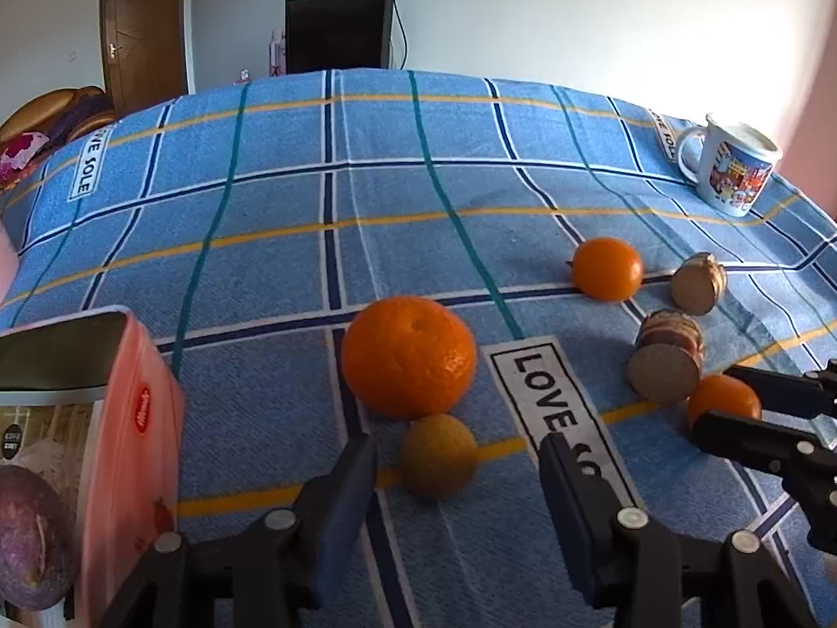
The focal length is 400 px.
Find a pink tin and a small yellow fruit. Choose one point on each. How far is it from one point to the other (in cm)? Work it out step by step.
Pink tin: at (124, 410), depth ≈ 8.6 cm
Small yellow fruit: at (439, 455), depth ≈ 11.7 cm
Difference in the image plane ≈ 9.4 cm
Depth difference = 11.7 − 8.6 = 3.1 cm
Total distance = √(difference in the image plane² + depth difference²) = √(9.4² + 3.1²) = 9.9 cm
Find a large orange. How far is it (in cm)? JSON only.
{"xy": [410, 358], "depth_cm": 12.5}
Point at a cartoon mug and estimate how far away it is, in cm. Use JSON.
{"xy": [732, 173], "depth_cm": 32.2}
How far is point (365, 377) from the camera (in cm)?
12.5
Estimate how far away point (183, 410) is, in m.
0.130
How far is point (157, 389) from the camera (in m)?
0.110
